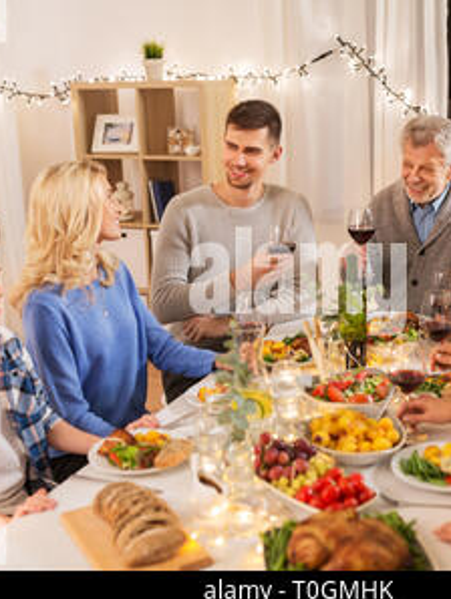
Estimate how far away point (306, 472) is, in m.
1.460
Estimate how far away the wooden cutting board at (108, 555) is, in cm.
131.0
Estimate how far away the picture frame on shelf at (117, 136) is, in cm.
465.2
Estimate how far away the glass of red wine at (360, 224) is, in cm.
235.7
